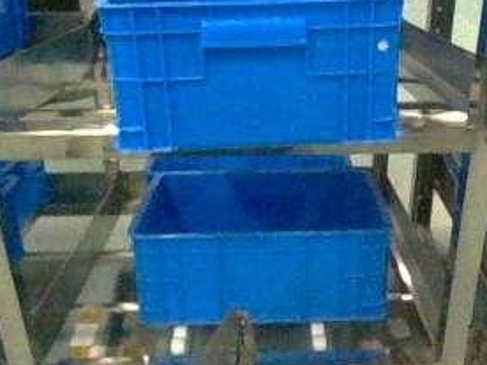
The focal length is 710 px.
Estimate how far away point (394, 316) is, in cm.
133.1
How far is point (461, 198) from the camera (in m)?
0.958
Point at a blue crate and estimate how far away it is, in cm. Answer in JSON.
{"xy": [239, 50], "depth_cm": 73.8}
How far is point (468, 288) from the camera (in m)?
1.023
